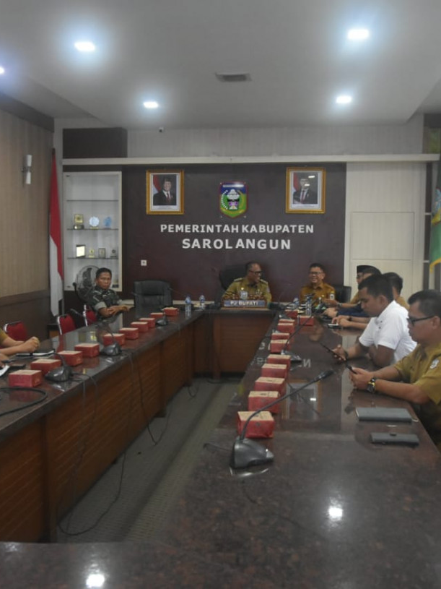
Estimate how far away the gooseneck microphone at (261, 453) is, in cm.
165.3
